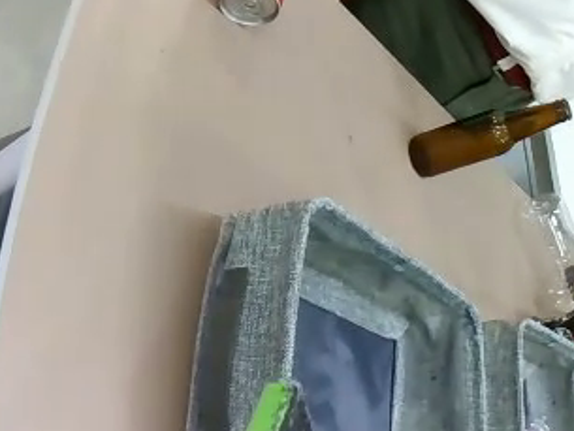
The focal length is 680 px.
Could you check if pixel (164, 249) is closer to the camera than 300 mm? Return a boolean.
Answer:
false
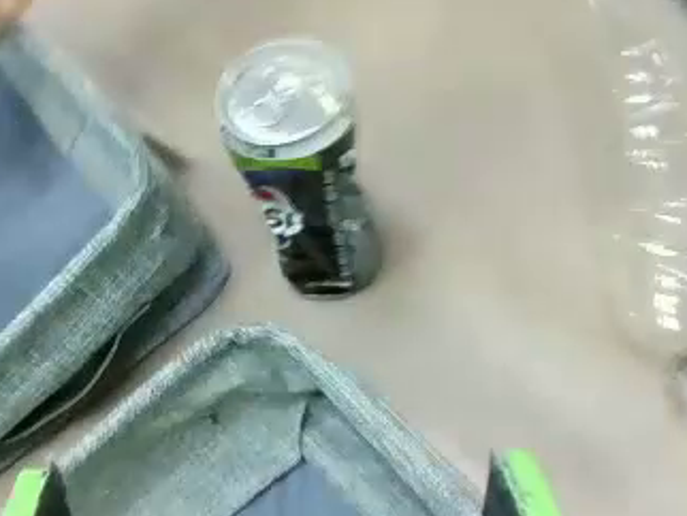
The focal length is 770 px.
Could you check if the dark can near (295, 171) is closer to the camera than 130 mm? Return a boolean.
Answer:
false
